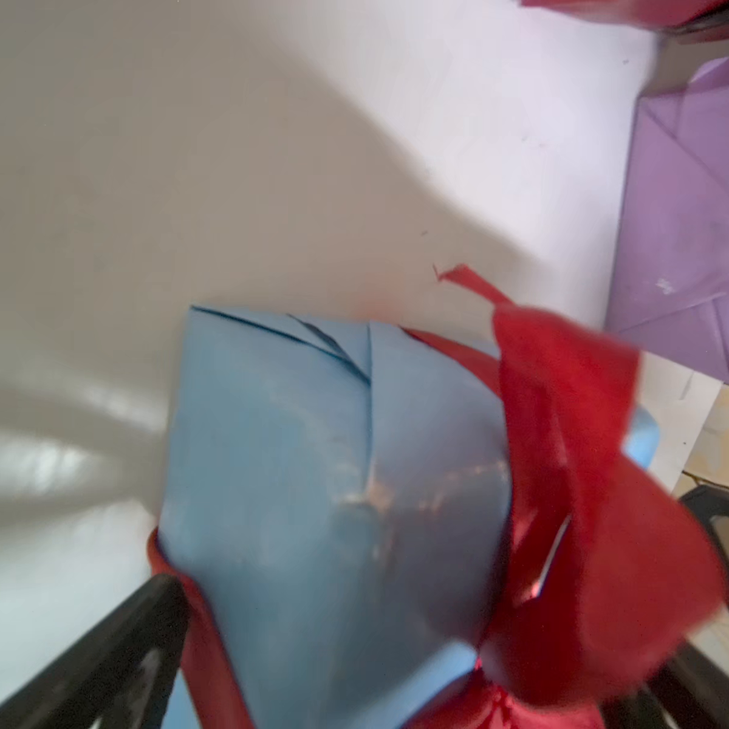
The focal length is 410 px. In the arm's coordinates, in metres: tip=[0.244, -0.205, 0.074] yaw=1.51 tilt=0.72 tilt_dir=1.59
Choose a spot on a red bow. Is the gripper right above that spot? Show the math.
Red bow: pixel (613, 568)
Spot straight below the gripper: (268, 468)
Offset right in the image ~ 0.020 m
Offset up in the image ~ 0.025 m (measured in the arm's xy plane; from this camera angle, the point appears below the landing spot)
Image right, in the arm's axes = (cos(yaw), sin(yaw)) = (cos(1.51), sin(1.51)) = (0.061, 0.998)
Image up, in the arm's axes = (-sin(yaw), cos(yaw)) = (-0.998, 0.061)
Move = offset right * image right + offset up * image up = 0.020 * (0.061, 0.998) + 0.025 * (-0.998, 0.061) = (-0.024, 0.021) m
Goal = tip + move = (0.244, -0.205) + (-0.024, 0.021) = (0.220, -0.184) m
Length of the move = sqrt((-0.024)**2 + 0.021**2) = 0.032 m
Lined up (within 0.02 m)? 0.032 >= 0.02, so no
